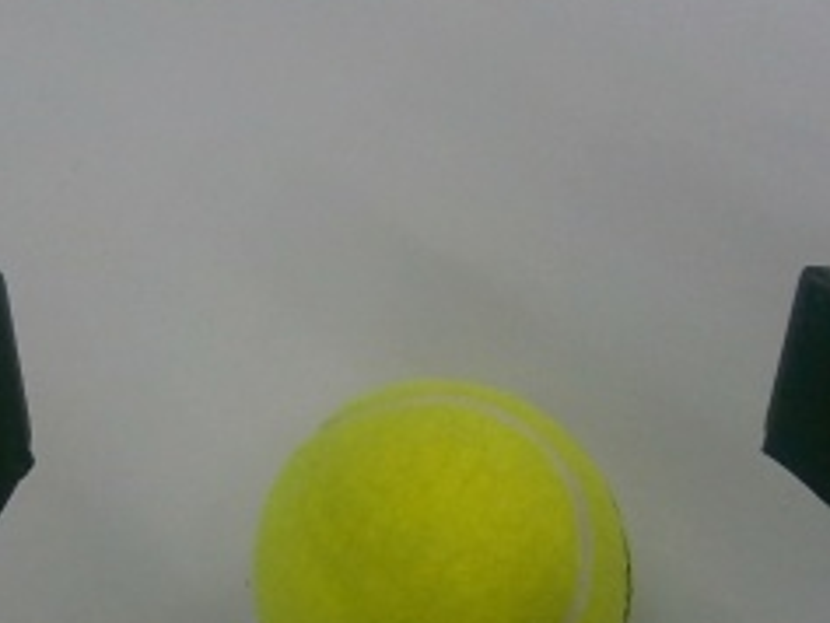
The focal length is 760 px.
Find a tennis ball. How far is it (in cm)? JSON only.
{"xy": [443, 558], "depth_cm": 10.7}
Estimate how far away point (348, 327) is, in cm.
19.7
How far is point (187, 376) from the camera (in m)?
0.20
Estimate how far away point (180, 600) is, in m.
0.18
